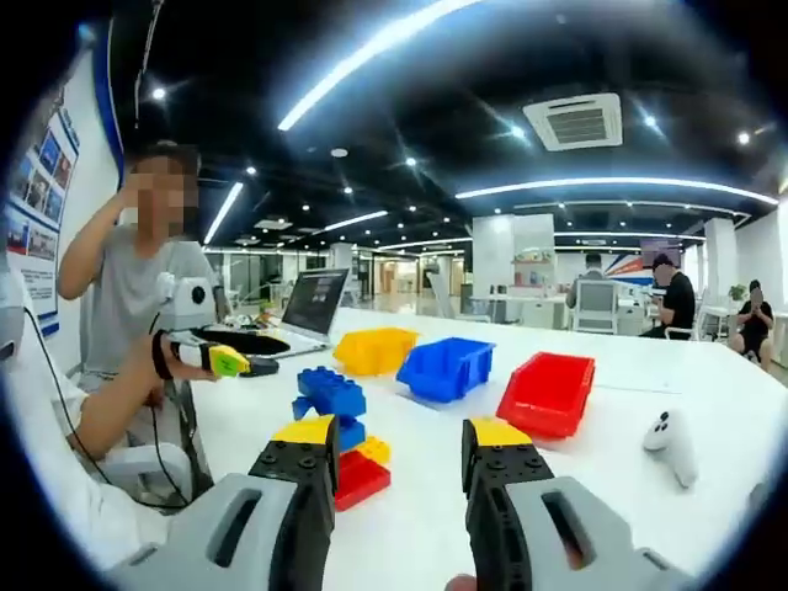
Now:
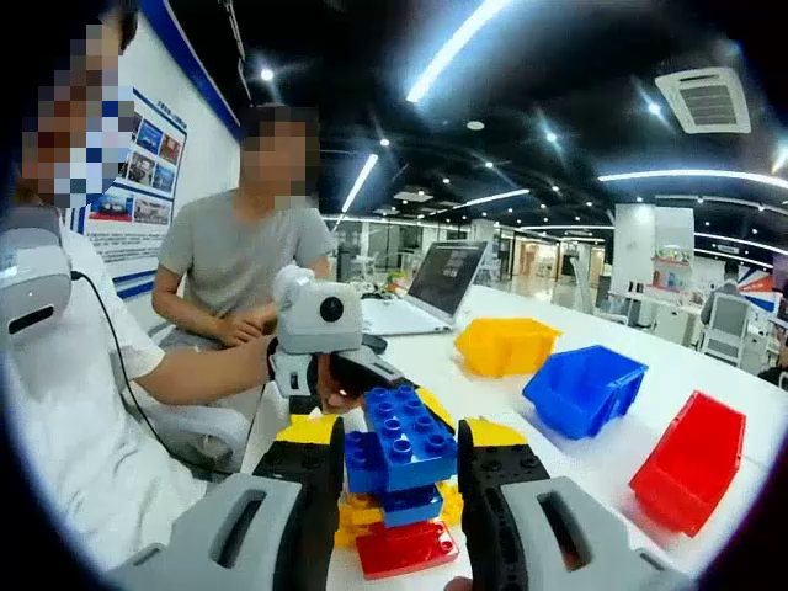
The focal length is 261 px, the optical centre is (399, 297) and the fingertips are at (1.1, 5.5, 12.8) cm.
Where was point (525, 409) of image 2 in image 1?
[401, 390]
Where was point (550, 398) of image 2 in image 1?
[420, 378]
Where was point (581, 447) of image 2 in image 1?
[455, 406]
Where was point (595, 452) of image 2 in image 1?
[467, 407]
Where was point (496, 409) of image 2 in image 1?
[380, 395]
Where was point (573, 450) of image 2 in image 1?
[448, 409]
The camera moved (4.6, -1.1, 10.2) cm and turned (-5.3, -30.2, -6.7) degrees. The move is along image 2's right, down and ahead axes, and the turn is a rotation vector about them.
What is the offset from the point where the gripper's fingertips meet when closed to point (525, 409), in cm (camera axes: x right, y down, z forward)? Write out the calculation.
Match in image 1: (401, 390)
Lens distortion: too large to triangulate
Depth ≈ 30.5 cm
Right of the camera ≈ 17.3 cm
Down from the camera ≈ 15.4 cm
Offset = (right, down, depth) − fingertips = (17.3, 15.4, 30.5) − (1.1, 5.5, 12.8) = (16.2, 9.9, 17.7) cm
Between the fingers? no
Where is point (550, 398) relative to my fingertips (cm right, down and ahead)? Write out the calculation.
Match in image 1: (420, 378)
Lens distortion: too large to triangulate
Depth ≈ 25.9 cm
Right of the camera ≈ 18.3 cm
Down from the camera ≈ 12.2 cm
Offset = (right, down, depth) − fingertips = (18.3, 12.2, 25.9) − (1.1, 5.5, 12.8) = (17.2, 6.7, 13.1) cm
Between the fingers? no
